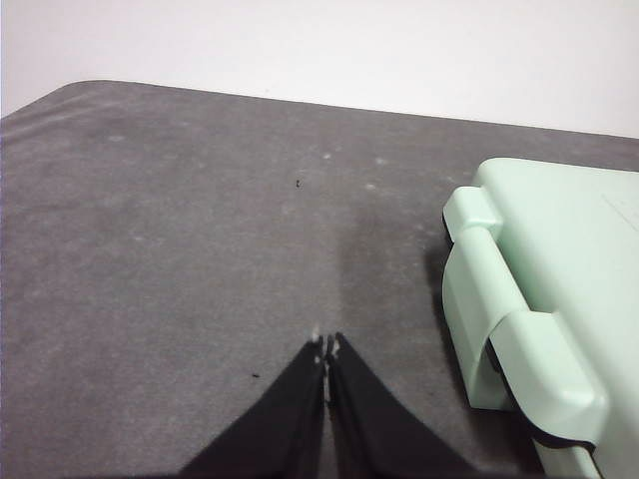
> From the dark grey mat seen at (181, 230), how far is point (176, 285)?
7.1 cm.
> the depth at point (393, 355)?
27.5 cm.
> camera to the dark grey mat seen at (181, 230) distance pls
36.5 cm.
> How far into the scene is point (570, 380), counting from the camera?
17.5 cm.
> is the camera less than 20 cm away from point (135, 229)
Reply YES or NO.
NO.
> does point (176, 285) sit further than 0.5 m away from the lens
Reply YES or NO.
NO.
